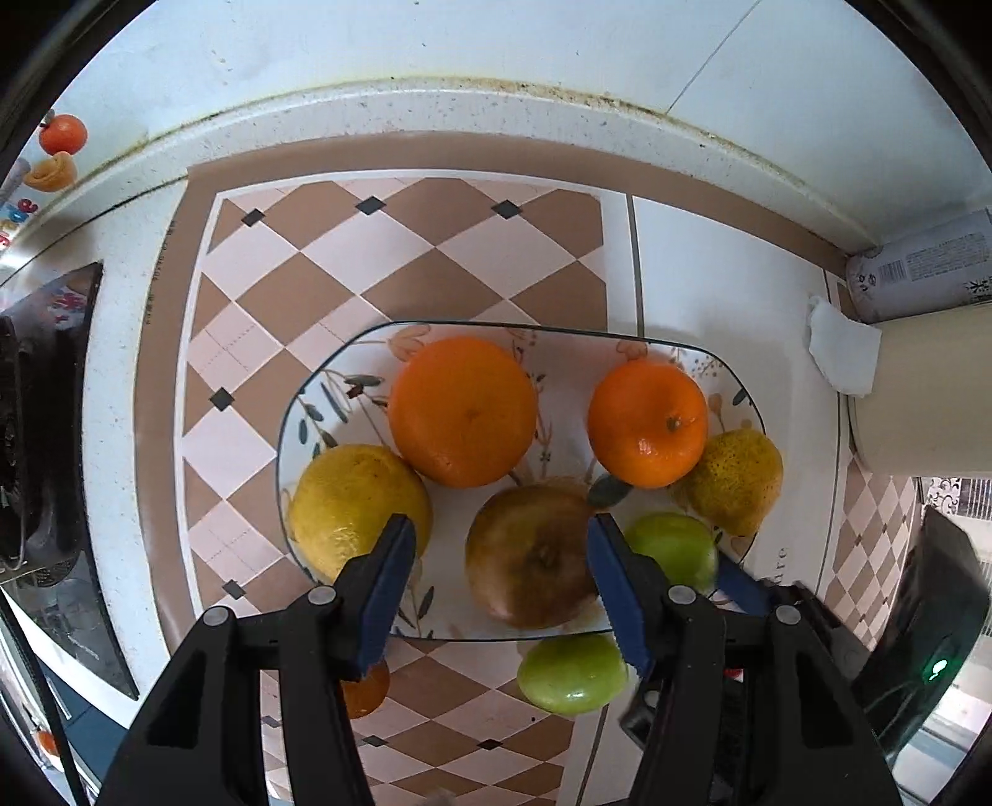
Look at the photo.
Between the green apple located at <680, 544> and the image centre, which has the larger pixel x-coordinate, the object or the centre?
the object
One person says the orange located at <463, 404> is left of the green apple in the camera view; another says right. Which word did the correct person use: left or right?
left
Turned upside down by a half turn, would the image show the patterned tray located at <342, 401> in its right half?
yes
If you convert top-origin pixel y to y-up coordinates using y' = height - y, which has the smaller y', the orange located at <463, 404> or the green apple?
the green apple
